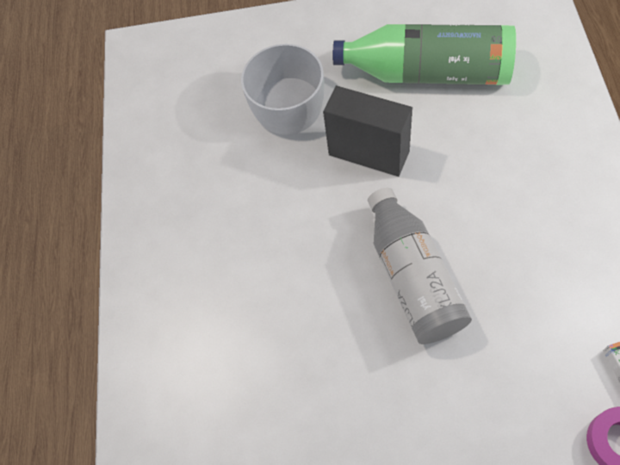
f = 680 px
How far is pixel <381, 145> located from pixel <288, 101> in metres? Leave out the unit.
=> 0.159
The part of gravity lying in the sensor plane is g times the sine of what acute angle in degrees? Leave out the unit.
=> 26
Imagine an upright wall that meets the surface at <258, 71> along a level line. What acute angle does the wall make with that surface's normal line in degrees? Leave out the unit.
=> 85
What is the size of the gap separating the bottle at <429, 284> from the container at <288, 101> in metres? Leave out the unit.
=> 0.130
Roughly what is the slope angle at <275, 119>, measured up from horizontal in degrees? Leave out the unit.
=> 87
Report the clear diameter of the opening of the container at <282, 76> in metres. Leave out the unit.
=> 0.091
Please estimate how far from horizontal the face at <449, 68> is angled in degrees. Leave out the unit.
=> 68
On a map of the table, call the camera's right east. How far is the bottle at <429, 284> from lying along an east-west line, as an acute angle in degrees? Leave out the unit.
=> 70
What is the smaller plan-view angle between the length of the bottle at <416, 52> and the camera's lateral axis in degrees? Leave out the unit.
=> 6
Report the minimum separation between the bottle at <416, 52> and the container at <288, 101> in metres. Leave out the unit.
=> 0.021
